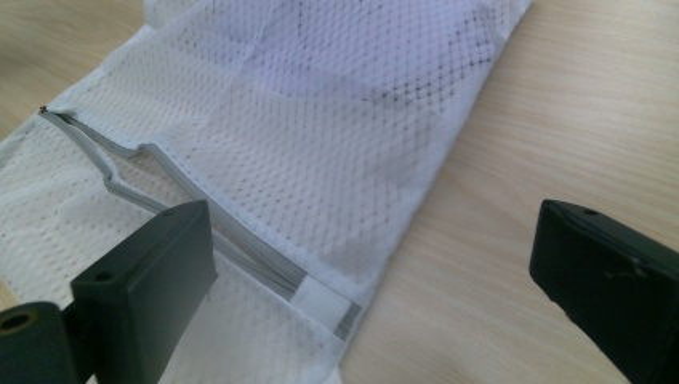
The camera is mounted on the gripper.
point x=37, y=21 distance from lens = 34.9 cm
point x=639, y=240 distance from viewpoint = 7.0 cm
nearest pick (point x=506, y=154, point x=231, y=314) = point x=231, y=314
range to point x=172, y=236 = 7.4 cm
